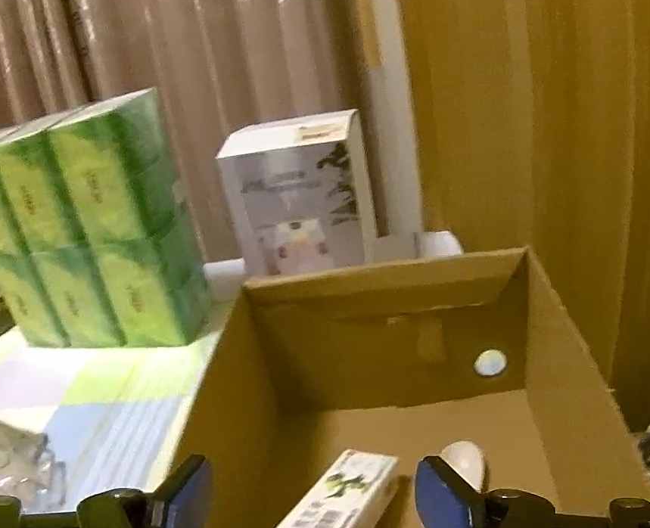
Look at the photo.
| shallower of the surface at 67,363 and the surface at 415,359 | The surface at 415,359. |
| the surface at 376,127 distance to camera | 1455 millimetres. |
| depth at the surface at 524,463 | 370 millimetres. |
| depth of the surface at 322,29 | 1360 millimetres. |
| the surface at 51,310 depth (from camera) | 604 millimetres. |
